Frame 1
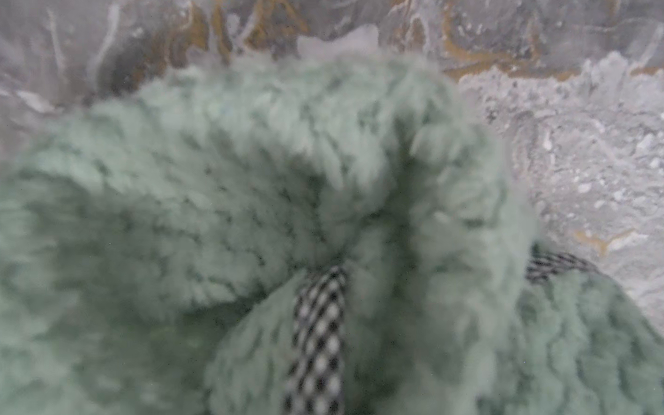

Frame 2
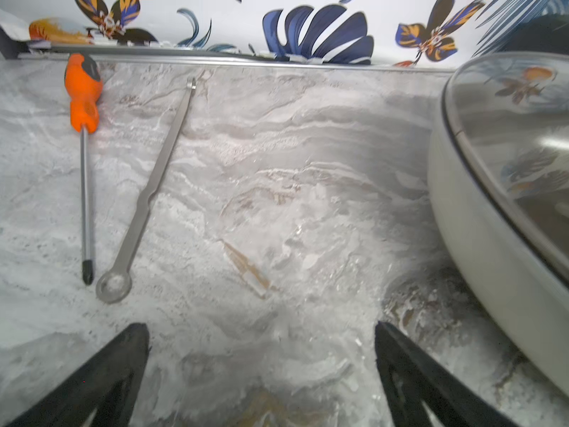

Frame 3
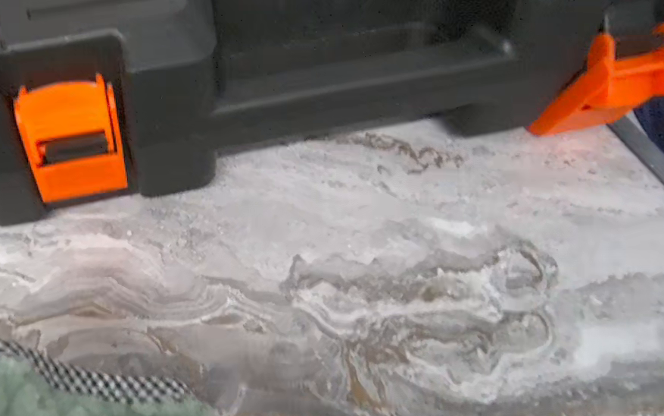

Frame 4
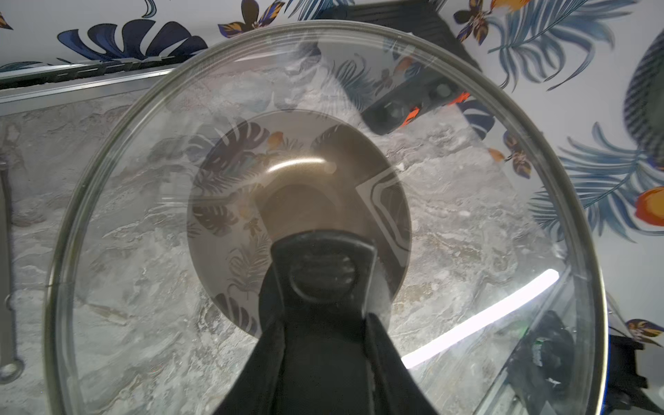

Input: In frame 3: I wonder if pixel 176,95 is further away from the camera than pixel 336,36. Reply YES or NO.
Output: NO
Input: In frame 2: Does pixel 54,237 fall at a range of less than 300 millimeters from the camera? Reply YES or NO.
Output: YES
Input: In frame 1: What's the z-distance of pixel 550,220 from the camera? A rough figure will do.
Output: The camera is 95 millimeters from pixel 550,220.
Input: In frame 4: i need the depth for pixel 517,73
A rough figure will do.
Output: Maybe 575 millimeters.
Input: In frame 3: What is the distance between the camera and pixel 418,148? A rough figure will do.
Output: 269 millimeters, roughly.
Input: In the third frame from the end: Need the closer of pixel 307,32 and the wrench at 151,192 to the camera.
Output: The wrench at 151,192 is closer.
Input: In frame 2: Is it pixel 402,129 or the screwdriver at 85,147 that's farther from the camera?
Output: Probably pixel 402,129.
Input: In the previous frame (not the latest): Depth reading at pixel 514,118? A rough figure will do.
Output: Depth: 267 millimeters.
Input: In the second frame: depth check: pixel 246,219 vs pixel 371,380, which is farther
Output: The farther one is pixel 246,219.
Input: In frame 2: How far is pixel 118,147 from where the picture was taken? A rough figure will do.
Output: 214 millimeters, roughly.
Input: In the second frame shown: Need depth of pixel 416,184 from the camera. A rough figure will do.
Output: Maybe 250 millimeters.
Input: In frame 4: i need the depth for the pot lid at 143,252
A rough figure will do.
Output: Looks like 263 millimeters.
